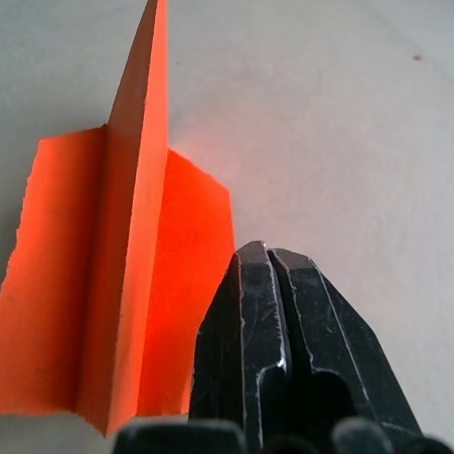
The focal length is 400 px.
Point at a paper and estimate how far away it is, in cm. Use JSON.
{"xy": [124, 250], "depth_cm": 9.3}
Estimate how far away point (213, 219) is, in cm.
14.3
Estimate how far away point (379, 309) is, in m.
0.129
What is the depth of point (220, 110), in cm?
16.9
